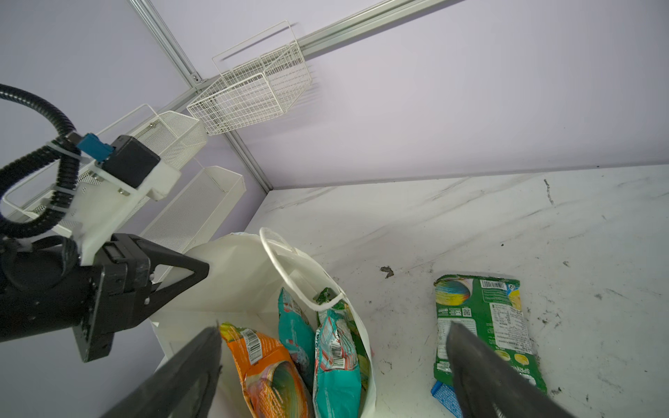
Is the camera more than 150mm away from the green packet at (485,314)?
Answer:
yes
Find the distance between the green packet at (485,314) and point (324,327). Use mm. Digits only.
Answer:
261
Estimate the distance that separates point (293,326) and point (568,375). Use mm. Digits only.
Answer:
377
